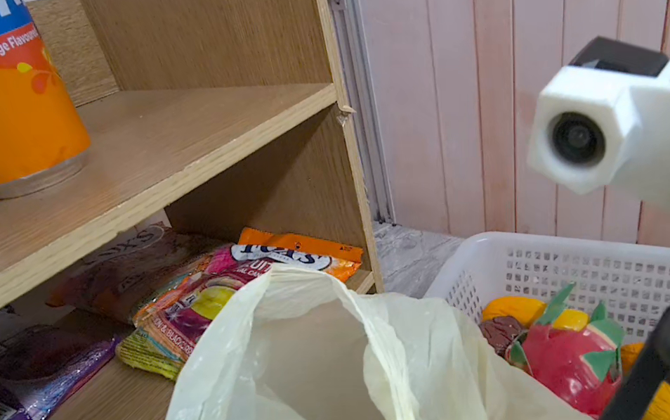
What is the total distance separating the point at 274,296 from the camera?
0.608 feet

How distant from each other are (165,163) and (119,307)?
0.20m

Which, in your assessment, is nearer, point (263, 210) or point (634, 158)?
point (634, 158)

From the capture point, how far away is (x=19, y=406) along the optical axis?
341 millimetres

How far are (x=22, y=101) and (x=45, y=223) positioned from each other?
6.2 cm

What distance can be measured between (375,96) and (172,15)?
0.48m

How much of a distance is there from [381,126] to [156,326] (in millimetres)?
586

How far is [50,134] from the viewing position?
0.870 ft

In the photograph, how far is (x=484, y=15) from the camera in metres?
0.68

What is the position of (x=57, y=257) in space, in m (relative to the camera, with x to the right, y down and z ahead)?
(-0.111, 0.020, 0.209)

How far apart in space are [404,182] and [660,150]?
0.75m

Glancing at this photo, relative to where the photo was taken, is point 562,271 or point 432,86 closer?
point 562,271

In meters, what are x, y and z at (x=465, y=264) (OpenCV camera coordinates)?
(0.150, 0.060, 0.519)

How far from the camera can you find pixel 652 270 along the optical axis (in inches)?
17.63

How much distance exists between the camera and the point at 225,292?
1.226 feet

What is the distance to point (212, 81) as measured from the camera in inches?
16.55

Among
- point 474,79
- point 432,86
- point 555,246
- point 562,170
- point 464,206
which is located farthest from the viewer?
point 464,206

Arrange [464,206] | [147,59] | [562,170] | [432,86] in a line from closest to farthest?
[562,170] → [147,59] → [432,86] → [464,206]

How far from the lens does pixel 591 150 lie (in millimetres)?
157

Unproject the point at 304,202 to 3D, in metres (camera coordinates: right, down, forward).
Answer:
(-0.024, -0.003, 0.424)

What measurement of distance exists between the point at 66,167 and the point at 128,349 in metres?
0.15

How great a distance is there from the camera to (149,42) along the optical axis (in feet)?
1.45

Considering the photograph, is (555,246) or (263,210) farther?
(555,246)
